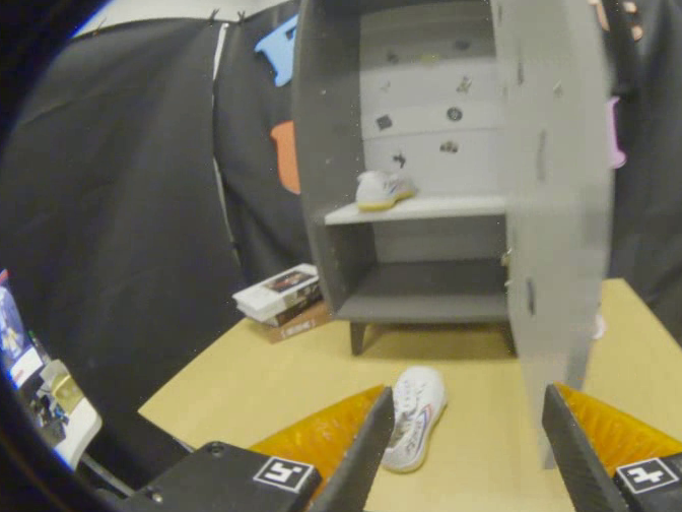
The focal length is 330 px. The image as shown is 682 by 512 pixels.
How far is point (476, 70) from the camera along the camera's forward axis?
0.621 metres

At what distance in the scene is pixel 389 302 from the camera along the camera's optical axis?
642 millimetres

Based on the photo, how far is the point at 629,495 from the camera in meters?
0.036

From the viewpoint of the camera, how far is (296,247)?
3.852ft

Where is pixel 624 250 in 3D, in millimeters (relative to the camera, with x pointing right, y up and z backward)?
(872, 33, -764)

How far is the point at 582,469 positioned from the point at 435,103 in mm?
805

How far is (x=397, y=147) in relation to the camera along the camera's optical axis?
0.757 metres

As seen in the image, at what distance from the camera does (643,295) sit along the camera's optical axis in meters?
0.763

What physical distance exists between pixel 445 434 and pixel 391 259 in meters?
0.518

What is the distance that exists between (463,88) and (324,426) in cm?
79.2

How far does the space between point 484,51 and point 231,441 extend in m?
1.049

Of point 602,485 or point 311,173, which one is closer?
point 602,485

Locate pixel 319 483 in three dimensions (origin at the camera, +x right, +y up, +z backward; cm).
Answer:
(-1.4, -7.3, -7.6)

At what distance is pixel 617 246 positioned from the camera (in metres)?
0.774

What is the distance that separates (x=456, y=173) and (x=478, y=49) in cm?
36.9

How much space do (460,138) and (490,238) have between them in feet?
0.925

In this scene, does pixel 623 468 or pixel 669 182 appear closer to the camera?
pixel 623 468

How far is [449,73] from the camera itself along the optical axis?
0.650 m

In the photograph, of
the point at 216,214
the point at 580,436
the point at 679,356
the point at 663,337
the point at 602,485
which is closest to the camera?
the point at 602,485

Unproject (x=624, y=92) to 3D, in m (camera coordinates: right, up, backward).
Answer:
(0.772, 0.608, -0.611)

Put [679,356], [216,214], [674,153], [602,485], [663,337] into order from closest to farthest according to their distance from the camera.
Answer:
[602,485]
[679,356]
[663,337]
[674,153]
[216,214]

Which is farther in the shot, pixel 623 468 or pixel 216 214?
pixel 216 214

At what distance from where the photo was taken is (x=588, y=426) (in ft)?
0.260
